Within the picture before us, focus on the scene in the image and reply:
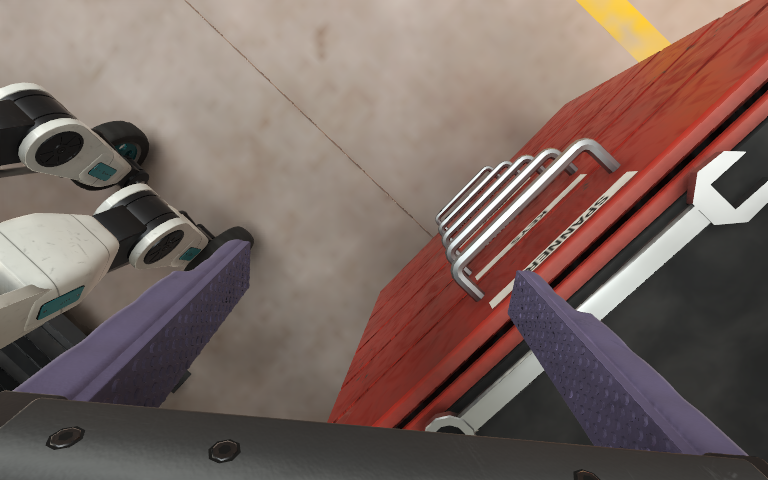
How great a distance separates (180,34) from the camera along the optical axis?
45.26 inches

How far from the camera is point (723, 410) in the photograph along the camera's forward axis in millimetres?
308

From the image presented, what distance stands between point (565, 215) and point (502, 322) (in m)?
0.12

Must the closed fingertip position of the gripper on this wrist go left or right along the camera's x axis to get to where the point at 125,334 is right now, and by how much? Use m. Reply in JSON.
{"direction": "left", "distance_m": 0.068}

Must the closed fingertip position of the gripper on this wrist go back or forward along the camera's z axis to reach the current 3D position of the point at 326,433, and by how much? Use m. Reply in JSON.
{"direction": "back", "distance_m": 0.136}

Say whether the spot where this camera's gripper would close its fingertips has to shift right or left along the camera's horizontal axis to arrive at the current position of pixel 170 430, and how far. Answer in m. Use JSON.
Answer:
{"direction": "left", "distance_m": 0.034}

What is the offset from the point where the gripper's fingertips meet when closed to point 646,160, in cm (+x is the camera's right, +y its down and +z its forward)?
(19.9, -7.9, 11.2)

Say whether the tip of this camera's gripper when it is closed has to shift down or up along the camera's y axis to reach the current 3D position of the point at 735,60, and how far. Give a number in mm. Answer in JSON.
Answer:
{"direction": "up", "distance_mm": 159}

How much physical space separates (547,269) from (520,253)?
0.07 m

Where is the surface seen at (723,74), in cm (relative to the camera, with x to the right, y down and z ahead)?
(26.4, -12.8, 32.7)

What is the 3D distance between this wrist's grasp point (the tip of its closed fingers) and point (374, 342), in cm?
44.1

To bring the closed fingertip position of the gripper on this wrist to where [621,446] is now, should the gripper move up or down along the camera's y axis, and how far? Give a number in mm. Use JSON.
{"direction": "down", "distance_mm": 37}

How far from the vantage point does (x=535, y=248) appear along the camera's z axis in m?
0.37

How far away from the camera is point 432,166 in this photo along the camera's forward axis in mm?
1133

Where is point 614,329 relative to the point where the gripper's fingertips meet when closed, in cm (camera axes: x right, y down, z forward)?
(16.9, 4.6, 10.1)

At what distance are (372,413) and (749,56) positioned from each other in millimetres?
412

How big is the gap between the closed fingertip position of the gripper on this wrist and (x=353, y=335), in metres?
1.04

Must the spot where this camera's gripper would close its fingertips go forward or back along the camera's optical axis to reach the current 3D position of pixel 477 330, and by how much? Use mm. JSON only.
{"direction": "forward", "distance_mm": 129}

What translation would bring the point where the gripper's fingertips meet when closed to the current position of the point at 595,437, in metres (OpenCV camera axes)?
(0.065, 0.041, -0.080)

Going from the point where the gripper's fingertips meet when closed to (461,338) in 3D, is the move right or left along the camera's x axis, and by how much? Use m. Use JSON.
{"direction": "right", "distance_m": 0.064}
